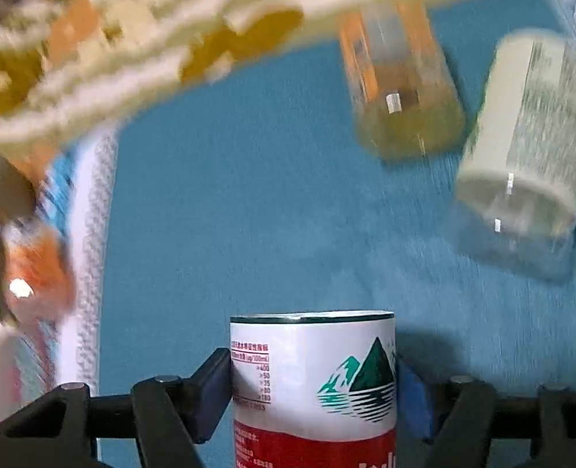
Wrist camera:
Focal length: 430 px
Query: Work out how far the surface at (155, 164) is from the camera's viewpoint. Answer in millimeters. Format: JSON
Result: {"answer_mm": 346}
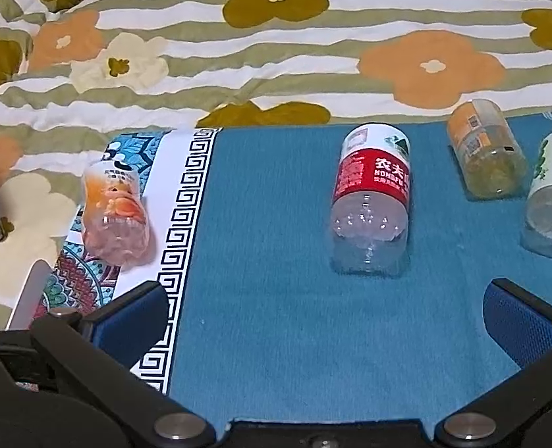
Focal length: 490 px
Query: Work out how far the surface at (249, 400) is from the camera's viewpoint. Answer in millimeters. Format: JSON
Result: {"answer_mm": 322}
